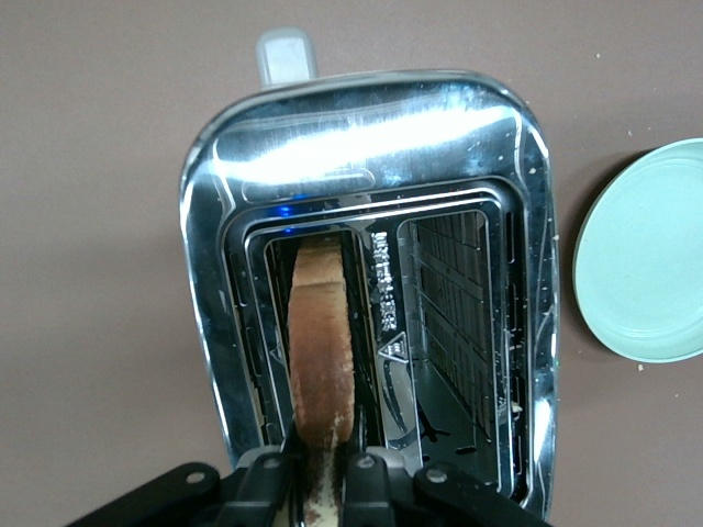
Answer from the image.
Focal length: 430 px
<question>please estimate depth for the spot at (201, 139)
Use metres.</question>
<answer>approx. 0.150 m</answer>
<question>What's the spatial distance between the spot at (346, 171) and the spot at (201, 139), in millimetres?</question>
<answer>approx. 52 mm</answer>
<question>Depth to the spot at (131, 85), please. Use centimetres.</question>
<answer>approx. 29.8 cm</answer>
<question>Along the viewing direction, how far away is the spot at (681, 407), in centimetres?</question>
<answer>approx. 43.3 cm</answer>
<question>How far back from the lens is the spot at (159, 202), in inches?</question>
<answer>approx. 12.6 in</answer>
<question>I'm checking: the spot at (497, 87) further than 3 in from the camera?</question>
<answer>yes</answer>
